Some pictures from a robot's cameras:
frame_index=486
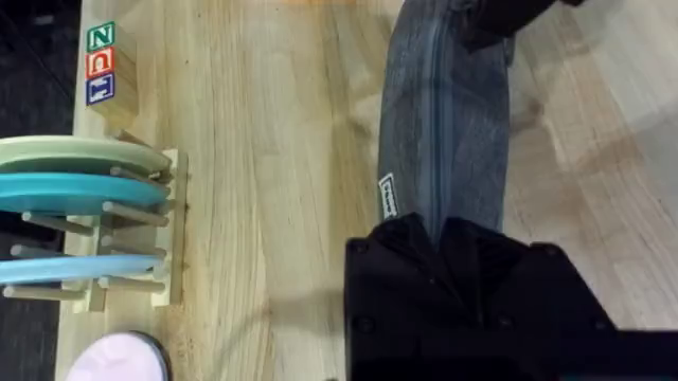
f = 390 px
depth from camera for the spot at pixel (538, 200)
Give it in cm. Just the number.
26.5
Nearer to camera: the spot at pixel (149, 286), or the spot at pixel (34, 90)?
spot at pixel (149, 286)
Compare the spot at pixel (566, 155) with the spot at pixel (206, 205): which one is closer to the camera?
spot at pixel (566, 155)
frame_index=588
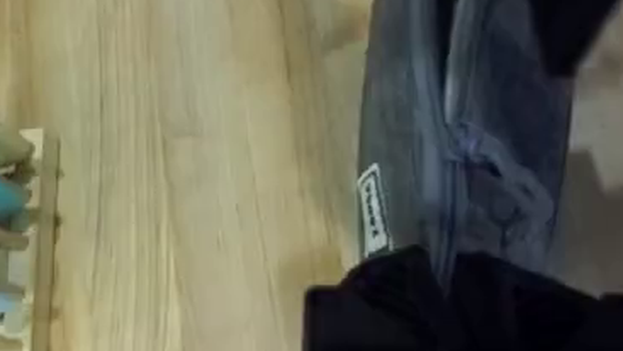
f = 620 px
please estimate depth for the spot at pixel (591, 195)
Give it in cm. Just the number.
27.5
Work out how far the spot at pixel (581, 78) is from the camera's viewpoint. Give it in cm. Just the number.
29.6
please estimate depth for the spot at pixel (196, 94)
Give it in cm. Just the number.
33.1
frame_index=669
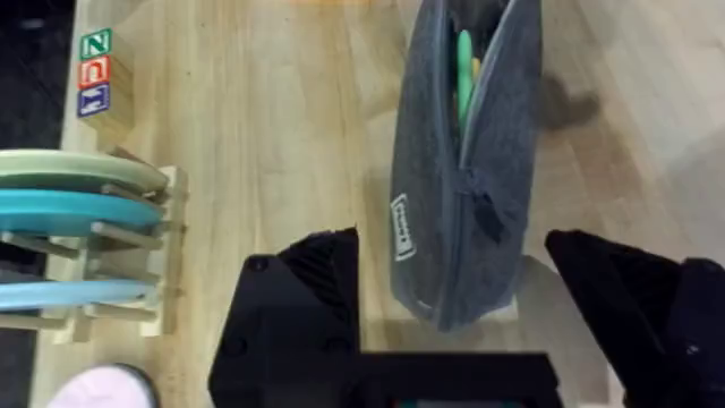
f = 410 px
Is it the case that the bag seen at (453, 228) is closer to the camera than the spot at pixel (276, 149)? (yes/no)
yes
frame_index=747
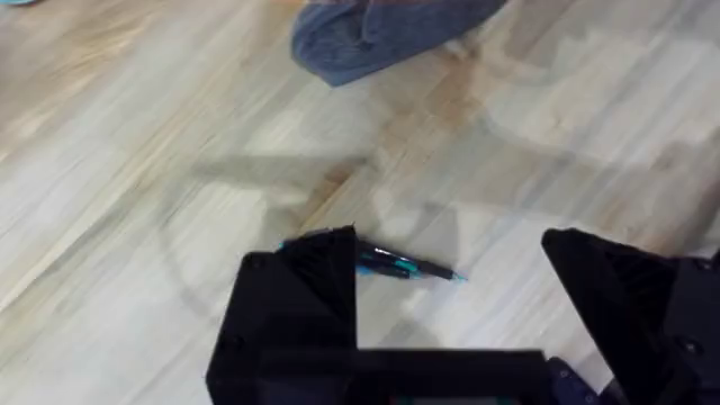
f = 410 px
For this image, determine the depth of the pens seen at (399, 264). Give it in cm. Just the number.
40.2
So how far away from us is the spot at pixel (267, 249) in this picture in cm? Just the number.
39.3
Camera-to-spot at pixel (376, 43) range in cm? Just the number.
35.2
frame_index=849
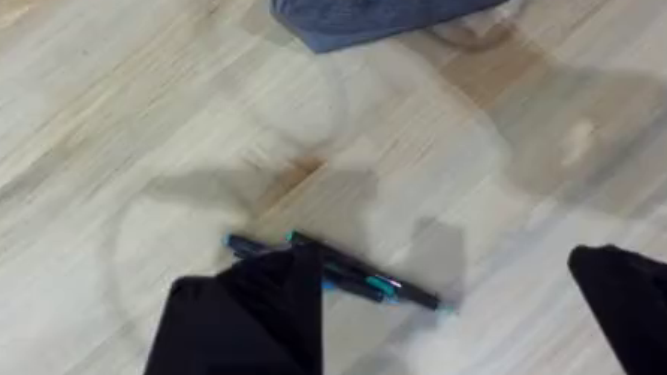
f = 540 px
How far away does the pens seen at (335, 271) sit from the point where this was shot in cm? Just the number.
41.7
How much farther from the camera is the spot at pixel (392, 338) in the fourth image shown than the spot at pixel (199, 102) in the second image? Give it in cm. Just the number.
8.3
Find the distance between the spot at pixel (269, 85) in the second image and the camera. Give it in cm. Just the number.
32.5
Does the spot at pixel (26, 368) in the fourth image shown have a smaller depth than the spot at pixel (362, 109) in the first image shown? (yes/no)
no
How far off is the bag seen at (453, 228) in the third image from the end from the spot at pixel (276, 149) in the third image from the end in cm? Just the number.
18.2
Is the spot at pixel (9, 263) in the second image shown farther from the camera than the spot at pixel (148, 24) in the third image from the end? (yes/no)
no
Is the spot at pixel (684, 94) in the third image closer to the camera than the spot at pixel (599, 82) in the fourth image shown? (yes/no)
yes
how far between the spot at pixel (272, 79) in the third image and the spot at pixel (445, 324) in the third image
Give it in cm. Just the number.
24.6
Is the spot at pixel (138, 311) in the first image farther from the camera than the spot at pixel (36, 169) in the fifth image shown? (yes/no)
no
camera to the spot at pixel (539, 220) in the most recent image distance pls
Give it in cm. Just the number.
45.0
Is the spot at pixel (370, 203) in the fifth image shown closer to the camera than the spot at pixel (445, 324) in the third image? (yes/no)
no
